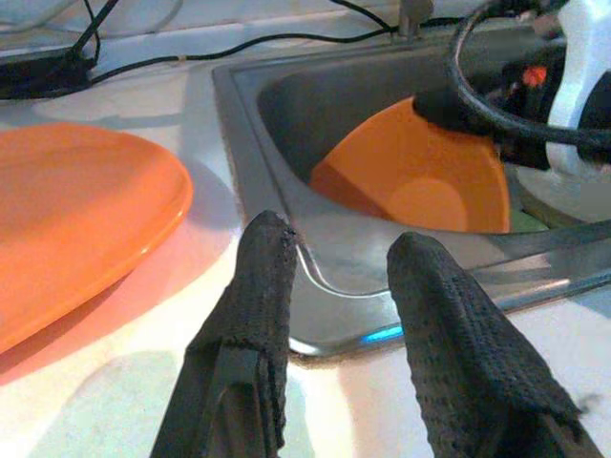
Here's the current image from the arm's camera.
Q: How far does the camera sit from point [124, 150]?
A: 24.3 centimetres.
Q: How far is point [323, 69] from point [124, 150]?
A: 27.9 centimetres.
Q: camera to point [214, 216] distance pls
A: 20.7 centimetres.
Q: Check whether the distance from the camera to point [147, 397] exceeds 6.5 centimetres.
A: Yes.
